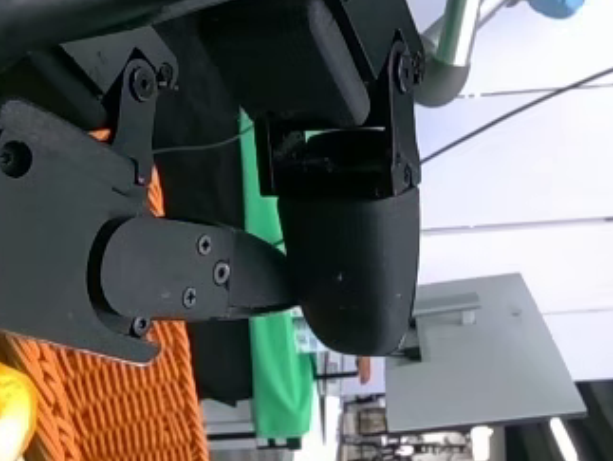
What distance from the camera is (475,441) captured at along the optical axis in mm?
5365

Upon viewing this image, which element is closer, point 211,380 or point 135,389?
point 135,389

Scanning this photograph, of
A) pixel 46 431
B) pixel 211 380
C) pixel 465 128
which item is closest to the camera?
pixel 46 431

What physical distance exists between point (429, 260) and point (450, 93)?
0.91 m

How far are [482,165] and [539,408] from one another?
3.216 feet

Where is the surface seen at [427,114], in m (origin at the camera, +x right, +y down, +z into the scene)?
(0.352, -0.336, 2.126)

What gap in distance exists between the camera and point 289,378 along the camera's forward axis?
3.409 feet

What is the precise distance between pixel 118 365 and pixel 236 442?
0.63 metres

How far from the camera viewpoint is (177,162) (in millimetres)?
904

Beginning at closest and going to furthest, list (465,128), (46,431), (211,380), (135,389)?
(46,431) < (135,389) < (211,380) < (465,128)

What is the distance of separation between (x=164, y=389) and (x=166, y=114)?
0.46 meters

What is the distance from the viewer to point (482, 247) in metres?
2.33

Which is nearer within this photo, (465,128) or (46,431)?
(46,431)

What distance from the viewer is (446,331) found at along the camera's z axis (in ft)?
5.37

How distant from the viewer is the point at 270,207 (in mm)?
948

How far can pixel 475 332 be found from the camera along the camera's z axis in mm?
1615

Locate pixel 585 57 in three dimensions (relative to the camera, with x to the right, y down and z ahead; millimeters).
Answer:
(781, -482, 2022)

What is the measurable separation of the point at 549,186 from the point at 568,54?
411 mm

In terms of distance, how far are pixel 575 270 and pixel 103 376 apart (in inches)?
83.60

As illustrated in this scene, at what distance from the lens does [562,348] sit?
2540 mm

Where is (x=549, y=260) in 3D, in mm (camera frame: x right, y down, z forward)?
(769, 94, 2352)

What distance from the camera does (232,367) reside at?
1.02 metres
